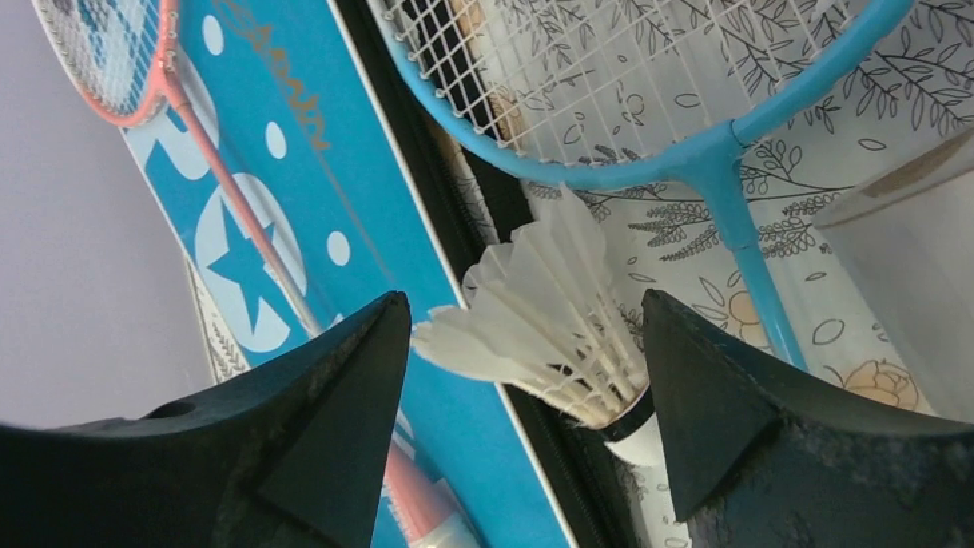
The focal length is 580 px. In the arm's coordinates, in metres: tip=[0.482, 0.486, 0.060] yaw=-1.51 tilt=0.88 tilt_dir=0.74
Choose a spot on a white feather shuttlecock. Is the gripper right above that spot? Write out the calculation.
White feather shuttlecock: at (540, 337)
Going straight down, the gripper lands at: (549, 293)
Offset right in the image: about -0.001 m
Offset up in the image: about -0.012 m
Image right, in the arm's axes = (cos(yaw), sin(yaw)) = (cos(-1.51), sin(-1.51)) = (0.061, -0.998)
Image up, in the arm's axes = (-sin(yaw), cos(yaw)) = (0.998, 0.061)
Move = offset right * image right + offset up * image up = -0.001 * (0.061, -0.998) + (-0.012) * (0.998, 0.061) = (-0.012, 0.000) m
New position = tip + move = (0.482, 0.486) + (-0.012, 0.000) = (0.470, 0.486) m
Length of the move = sqrt((-0.012)^2 + 0.000^2) = 0.012 m
Lined up (within 0.02 m)? 0.012 < 0.02, so yes
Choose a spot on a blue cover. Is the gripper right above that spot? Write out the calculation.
Blue cover: at (307, 147)
Going straight down, the gripper lands at: (549, 293)
Offset right in the image: about -0.145 m
Offset up in the image: about 0.032 m
Image right, in the arm's axes = (cos(yaw), sin(yaw)) = (cos(-1.51), sin(-1.51)) = (0.061, -0.998)
Image up, in the arm's axes = (-sin(yaw), cos(yaw)) = (0.998, 0.061)
Move = offset right * image right + offset up * image up = -0.145 * (0.061, -0.998) + 0.032 * (0.998, 0.061) = (0.023, 0.147) m
New position = tip + move = (0.482, 0.486) + (0.023, 0.147) = (0.505, 0.633) m
Length of the move = sqrt(0.023^2 + 0.147^2) = 0.149 m
Lined up (within 0.02 m)? 0.149 >= 0.02, so no
